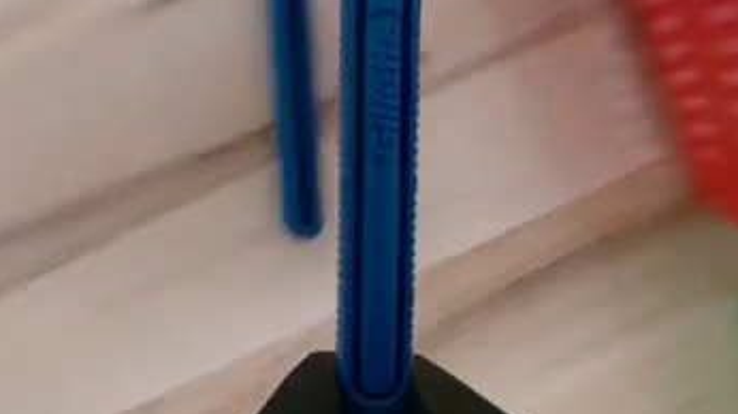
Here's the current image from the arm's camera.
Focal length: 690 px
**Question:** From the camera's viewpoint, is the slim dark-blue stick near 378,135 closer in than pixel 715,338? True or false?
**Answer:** True

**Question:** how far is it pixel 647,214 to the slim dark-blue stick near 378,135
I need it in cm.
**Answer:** 14 cm

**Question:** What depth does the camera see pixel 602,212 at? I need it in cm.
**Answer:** 20 cm

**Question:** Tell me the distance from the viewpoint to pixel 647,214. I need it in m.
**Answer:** 0.20 m

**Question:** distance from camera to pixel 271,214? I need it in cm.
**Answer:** 18 cm

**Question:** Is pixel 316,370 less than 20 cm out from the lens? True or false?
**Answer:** True

